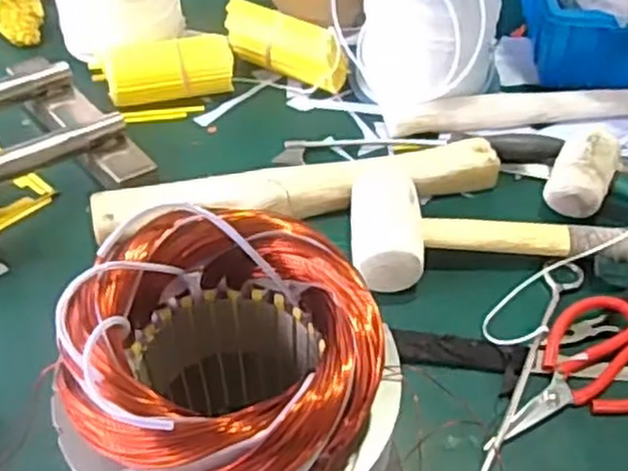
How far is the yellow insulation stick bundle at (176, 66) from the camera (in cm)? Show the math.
Edge pixels: (105, 79), (234, 60)
Real span ≈ 12.2 cm
Span in pixels = √((234 - 105)² + (79 - 60)²) = 130 px
Focal length ≈ 740 px
Distance from the camera = focal length · real span / span in pixels = 740 · 12.2 / 130 = 69.4 cm
